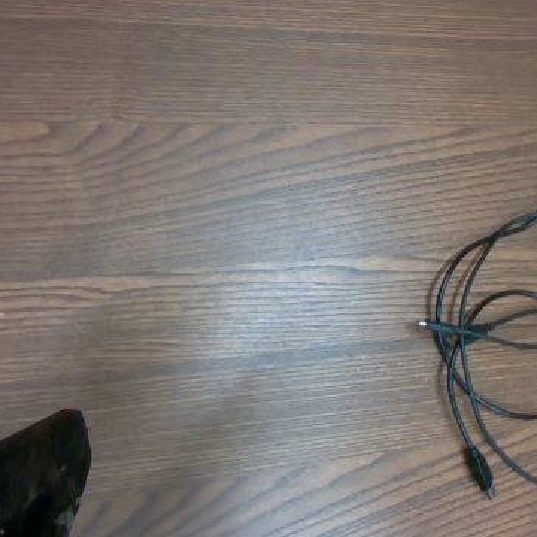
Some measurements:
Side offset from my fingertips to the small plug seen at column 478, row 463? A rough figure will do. Right 0.12 metres.
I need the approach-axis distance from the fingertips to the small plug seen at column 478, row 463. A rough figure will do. About 0.23 metres.
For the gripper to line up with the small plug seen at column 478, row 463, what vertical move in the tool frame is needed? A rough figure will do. Down 0.26 metres.
